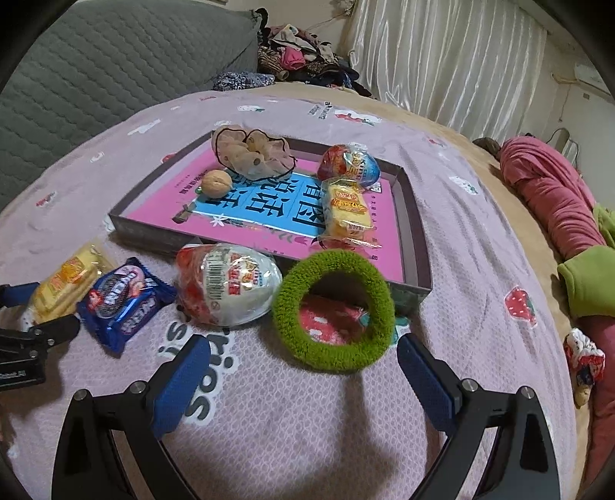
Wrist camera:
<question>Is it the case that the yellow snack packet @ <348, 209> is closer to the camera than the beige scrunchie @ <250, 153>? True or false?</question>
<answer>true</answer>
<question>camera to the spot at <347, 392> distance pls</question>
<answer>The spot at <347, 392> appears at a camera distance of 5.1 inches.</answer>
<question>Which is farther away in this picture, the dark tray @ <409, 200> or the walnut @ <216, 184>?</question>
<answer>Of the dark tray @ <409, 200> and the walnut @ <216, 184>, the more remote from the camera is the dark tray.</answer>
